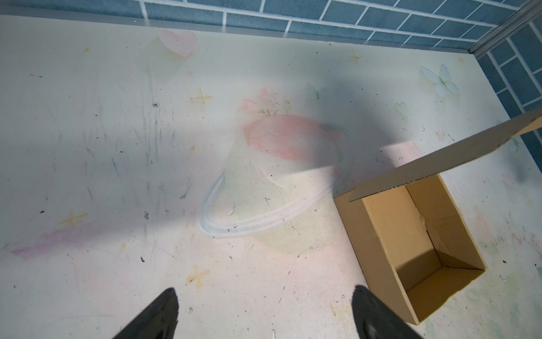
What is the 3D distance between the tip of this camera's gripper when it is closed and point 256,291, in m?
0.143

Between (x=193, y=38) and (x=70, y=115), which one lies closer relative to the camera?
(x=70, y=115)

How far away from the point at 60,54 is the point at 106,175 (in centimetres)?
16.3

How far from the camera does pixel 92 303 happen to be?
0.180 m

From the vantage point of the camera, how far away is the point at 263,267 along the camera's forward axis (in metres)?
0.231

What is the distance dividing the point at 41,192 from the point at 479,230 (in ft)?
2.146

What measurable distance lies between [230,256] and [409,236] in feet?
0.933

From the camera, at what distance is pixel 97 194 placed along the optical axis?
8.11 inches

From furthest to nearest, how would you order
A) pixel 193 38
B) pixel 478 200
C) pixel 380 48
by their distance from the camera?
pixel 380 48, pixel 478 200, pixel 193 38

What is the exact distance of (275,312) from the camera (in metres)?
0.221

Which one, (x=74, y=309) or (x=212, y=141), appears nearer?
(x=74, y=309)

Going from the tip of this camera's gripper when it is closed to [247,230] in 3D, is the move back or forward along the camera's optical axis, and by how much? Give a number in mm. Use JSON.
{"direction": "forward", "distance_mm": 144}

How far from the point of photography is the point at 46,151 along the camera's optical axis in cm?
20.5

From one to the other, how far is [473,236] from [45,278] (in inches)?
24.09

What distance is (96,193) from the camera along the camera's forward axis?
20.6cm

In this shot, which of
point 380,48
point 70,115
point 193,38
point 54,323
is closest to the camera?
point 54,323

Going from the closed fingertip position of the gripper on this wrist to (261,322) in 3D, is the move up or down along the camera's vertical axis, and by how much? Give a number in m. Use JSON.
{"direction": "down", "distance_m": 0.094}

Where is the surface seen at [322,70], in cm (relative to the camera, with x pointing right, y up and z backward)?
(11.1, 20.0, -35.7)

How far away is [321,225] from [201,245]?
162 mm

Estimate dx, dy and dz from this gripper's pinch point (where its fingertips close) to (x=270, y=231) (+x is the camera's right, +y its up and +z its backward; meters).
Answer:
(0.010, -0.005, -0.152)

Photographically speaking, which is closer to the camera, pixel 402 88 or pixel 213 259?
pixel 213 259

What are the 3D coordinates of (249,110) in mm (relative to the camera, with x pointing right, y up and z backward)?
(-22, 106, -288)

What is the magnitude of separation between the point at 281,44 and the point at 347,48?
153 millimetres

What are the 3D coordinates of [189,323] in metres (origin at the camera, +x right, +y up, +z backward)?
(-0.076, -0.133, -0.196)

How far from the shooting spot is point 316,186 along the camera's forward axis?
282mm

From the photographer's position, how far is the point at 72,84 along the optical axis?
231 mm

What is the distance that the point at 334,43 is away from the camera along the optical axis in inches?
15.22
